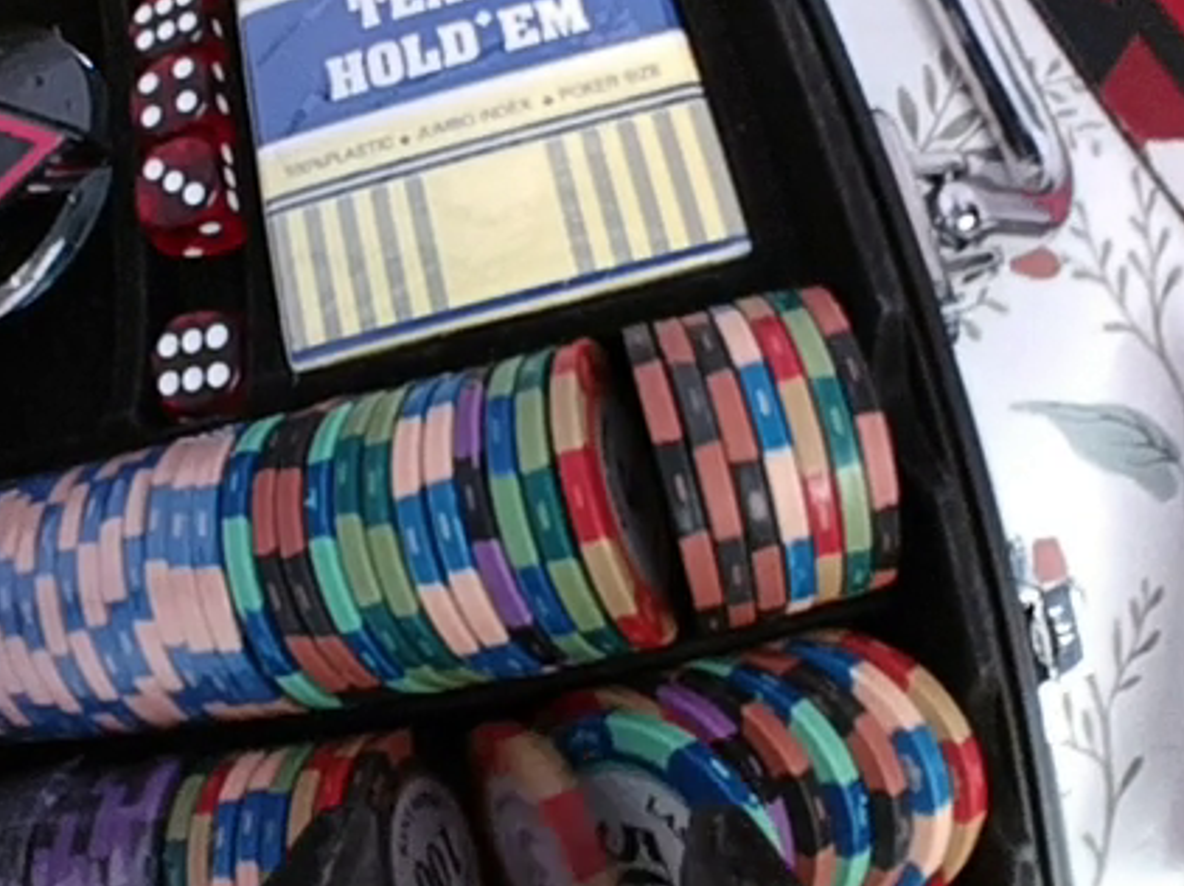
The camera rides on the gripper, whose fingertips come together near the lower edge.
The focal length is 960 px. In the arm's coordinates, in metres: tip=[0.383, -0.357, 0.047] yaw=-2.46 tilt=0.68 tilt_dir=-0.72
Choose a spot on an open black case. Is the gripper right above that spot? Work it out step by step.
Open black case: at (986, 520)
Where the gripper would land: (542, 836)
Gap right in the picture ≈ 0.053 m
Gap up in the picture ≈ 0.035 m
Picture right, in the arm's axes = (cos(yaw), sin(yaw)) = (cos(-2.46), sin(-2.46)) = (-0.777, -0.630)
Picture up, in the arm's axes = (-sin(yaw), cos(yaw)) = (0.630, -0.777)
Move = gap right × picture right + gap up × picture up = 0.053 × (-0.777, -0.630) + 0.035 × (0.630, -0.777) = (-0.019, -0.061) m
New position = tip + move = (0.383, -0.357) + (-0.019, -0.061) = (0.364, -0.418) m
Distance to move = √((-0.019)² + (-0.061)²) = 0.064 m
Lined up (within 0.02 m)? 0.064 ≥ 0.02, so no
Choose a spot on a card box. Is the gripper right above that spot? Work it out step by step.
Card box: at (469, 54)
Where the gripper would land: (542, 836)
Gap right in the picture ≈ -0.011 m
Gap up in the picture ≈ 0.103 m
Picture right, in the arm's axes = (cos(yaw), sin(yaw)) = (cos(-2.46), sin(-2.46)) = (-0.777, -0.630)
Picture up, in the arm's axes = (-sin(yaw), cos(yaw)) = (0.630, -0.777)
Move = gap right × picture right + gap up × picture up = -0.011 × (-0.777, -0.630) + 0.103 × (0.630, -0.777) = (0.073, -0.073) m
New position = tip + move = (0.383, -0.357) + (0.073, -0.073) = (0.456, -0.430) m
Distance to move = √(0.073² + (-0.073)²) = 0.103 m
Lined up (within 0.02 m)? 0.103 ≥ 0.02, so no
